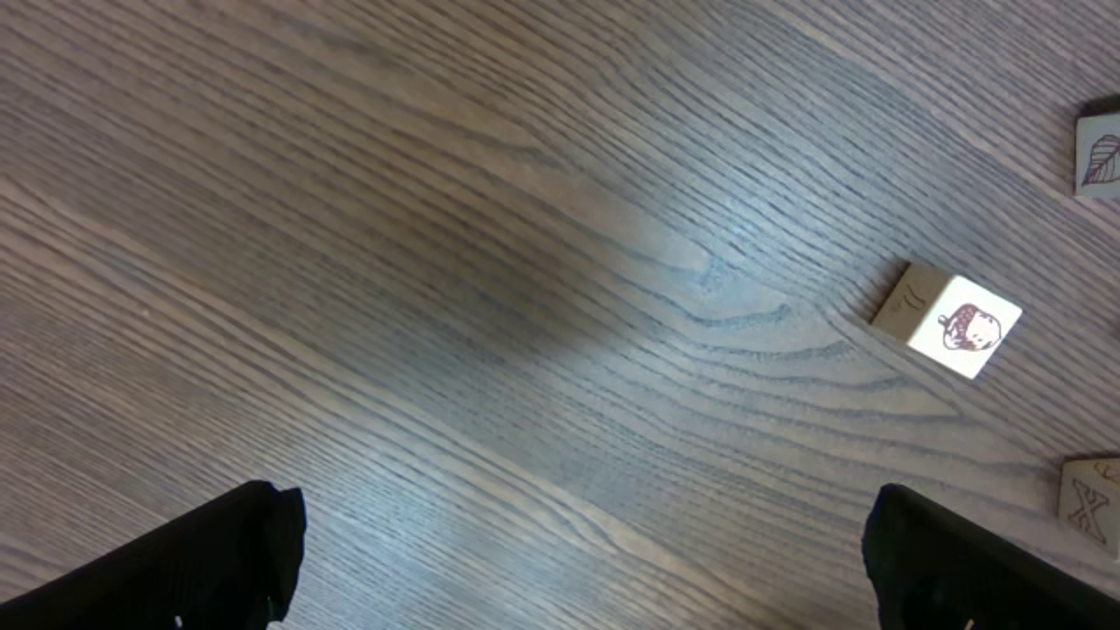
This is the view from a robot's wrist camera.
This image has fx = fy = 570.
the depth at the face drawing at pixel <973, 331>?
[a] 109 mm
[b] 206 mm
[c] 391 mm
[b] 206 mm
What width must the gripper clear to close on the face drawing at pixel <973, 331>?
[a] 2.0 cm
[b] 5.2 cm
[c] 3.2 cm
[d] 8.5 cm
[a] 2.0 cm
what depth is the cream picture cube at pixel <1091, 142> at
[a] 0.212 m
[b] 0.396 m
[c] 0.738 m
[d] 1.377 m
[a] 0.212 m
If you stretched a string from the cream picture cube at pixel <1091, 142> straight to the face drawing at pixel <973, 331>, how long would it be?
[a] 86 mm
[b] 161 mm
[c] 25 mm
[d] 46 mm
[a] 86 mm
